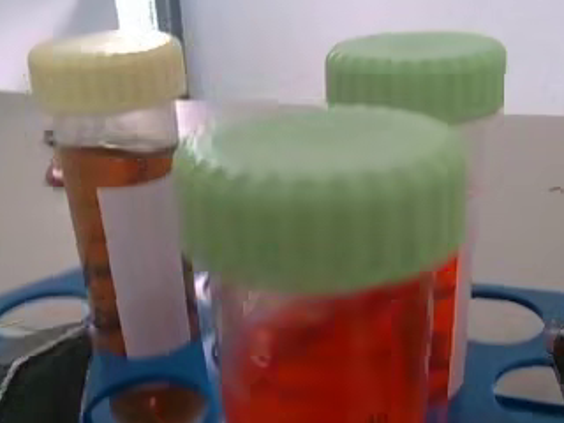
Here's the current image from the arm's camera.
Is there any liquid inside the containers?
Yes, the containers have coloured liquid in them.

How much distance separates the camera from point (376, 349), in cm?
8.6cm

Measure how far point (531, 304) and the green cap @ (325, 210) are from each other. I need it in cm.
13.1cm

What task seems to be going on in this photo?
Capped tubes of liquid seem to be being handled or arranged in a rack.

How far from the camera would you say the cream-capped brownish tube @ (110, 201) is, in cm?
16.6cm

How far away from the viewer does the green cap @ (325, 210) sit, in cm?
7.4cm

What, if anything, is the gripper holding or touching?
The gripper doesn't appear to be holding anything, though only dark parts at the photo's edges can be seen.

